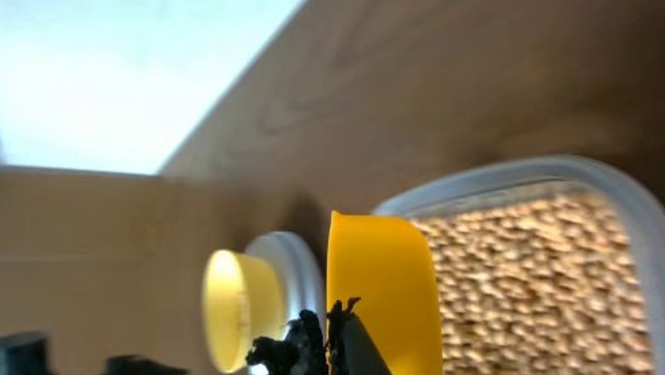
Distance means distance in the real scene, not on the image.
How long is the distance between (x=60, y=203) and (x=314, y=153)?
89.4cm

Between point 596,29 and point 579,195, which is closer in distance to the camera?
point 579,195

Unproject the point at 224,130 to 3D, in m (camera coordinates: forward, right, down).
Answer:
(0.724, -0.179, -0.094)

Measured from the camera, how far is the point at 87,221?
109.4cm

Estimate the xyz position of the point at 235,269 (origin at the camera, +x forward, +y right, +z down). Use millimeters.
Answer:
(456, -102, 85)

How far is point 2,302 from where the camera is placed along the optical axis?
96.9 centimetres

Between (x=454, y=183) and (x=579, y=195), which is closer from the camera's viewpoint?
(x=579, y=195)

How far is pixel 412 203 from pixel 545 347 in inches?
3.66

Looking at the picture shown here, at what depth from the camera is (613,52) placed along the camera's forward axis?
0.23 metres

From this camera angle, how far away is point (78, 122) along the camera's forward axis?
810mm

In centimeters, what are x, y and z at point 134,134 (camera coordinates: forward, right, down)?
(89.3, -40.8, -10.9)

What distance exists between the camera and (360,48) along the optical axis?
16.31 inches

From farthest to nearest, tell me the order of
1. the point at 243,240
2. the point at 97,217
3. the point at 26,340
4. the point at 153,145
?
the point at 97,217
the point at 153,145
the point at 243,240
the point at 26,340

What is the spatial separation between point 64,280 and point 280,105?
833 millimetres

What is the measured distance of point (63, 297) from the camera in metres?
1.03

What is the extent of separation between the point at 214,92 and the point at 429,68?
47.9 cm

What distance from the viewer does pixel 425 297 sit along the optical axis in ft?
0.41

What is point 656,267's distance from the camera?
147 mm

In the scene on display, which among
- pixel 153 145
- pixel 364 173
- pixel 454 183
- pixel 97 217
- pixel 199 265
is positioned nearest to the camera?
pixel 454 183

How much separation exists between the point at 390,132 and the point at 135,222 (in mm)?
981

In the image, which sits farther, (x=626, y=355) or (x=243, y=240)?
(x=243, y=240)

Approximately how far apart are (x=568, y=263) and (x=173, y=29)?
51.3cm

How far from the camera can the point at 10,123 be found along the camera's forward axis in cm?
79.7
